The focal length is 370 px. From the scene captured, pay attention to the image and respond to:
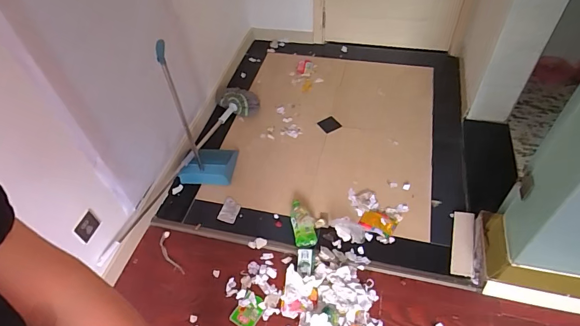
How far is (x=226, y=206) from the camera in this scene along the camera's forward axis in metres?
1.698

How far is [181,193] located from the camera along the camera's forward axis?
177.3 cm

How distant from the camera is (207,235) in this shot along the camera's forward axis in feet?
5.325

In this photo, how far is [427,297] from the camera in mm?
1335

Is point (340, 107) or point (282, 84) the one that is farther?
point (282, 84)

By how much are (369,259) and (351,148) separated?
23.19 inches

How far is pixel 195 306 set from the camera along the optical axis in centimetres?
141.7

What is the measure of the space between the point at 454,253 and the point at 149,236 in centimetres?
126.6

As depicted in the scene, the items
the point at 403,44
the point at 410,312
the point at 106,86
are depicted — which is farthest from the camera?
the point at 403,44

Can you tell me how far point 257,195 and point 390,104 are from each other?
2.782ft

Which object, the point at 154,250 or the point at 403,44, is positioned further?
the point at 403,44

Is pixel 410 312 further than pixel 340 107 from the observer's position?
No

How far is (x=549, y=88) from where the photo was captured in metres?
1.827

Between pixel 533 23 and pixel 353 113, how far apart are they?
33.43 inches

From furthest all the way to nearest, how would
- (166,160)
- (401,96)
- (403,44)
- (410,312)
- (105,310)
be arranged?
(403,44)
(401,96)
(166,160)
(410,312)
(105,310)

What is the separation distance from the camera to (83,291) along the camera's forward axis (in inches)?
12.44

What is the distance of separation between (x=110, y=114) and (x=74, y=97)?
0.137 meters

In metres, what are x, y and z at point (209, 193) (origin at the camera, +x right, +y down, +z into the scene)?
(-0.375, 0.145, 1.742)

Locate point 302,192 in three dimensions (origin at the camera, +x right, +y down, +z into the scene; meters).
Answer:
(0.058, 0.134, 1.699)

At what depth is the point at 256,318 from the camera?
1351 mm

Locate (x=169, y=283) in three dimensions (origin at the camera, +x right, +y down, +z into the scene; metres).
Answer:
(-0.482, 0.482, 1.487)

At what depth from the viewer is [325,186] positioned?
1713 mm

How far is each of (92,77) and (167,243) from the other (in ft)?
2.428
